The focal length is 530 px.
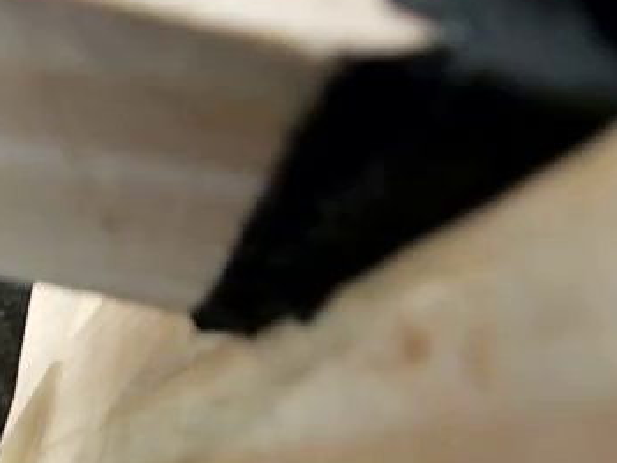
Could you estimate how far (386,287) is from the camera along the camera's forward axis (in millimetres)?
48

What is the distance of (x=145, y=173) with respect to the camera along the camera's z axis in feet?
0.138

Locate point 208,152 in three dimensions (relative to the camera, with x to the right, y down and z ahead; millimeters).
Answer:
(-8, -6, 41)

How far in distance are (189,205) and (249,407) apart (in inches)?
0.92

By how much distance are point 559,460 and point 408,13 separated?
31 millimetres

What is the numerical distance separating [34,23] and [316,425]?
0.132ft

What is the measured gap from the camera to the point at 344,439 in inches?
1.88

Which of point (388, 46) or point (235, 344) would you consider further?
point (235, 344)

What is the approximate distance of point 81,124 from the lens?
38 millimetres

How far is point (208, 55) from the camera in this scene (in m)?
0.035

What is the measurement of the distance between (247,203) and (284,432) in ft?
0.075

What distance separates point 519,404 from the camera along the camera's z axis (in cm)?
4.0

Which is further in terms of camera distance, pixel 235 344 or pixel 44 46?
pixel 235 344

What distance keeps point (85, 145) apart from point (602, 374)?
0.039 m

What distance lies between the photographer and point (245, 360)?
0.187ft

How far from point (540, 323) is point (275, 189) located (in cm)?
2.1

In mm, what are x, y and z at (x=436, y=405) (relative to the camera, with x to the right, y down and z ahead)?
(9, 13, 43)

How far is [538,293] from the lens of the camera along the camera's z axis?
0.041m

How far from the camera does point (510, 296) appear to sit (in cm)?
4.2

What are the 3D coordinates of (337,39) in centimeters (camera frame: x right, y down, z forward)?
(0.2, -1.3, 3.6)
